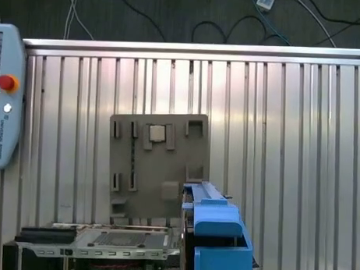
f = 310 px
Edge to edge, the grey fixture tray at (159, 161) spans 209 millimeters.
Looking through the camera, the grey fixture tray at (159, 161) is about 653 millimeters away.
